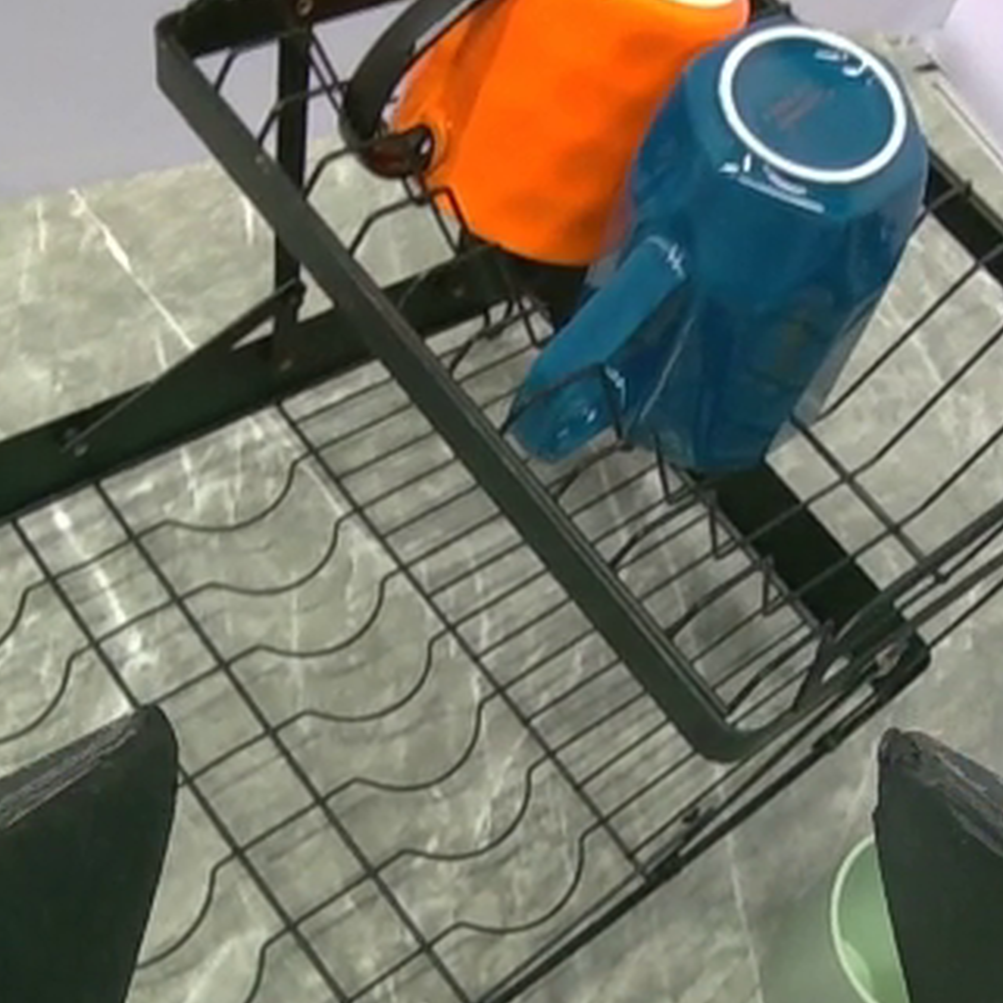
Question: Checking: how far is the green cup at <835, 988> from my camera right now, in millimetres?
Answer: 478 mm.

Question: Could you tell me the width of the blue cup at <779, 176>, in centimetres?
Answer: 7 cm.

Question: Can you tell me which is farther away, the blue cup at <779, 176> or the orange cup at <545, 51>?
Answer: The orange cup.

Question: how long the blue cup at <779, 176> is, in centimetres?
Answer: 12 cm.

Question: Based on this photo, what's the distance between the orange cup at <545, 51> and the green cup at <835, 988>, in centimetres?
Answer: 35 cm.

